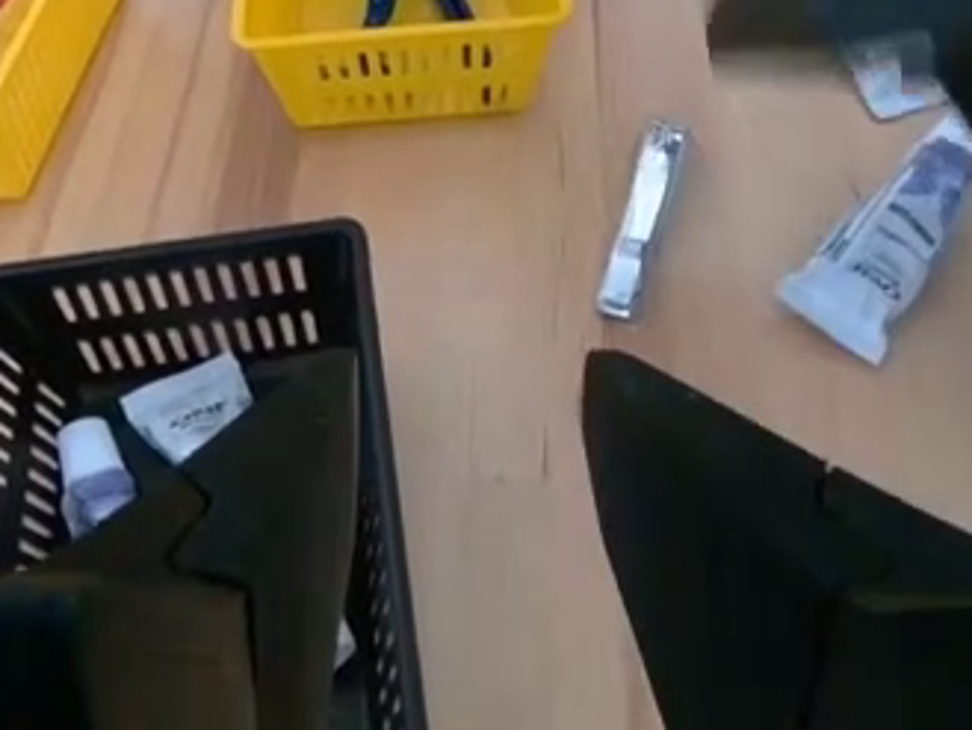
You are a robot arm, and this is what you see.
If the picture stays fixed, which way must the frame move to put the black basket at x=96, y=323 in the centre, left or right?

Left.

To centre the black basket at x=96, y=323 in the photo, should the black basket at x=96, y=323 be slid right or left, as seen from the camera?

Right.

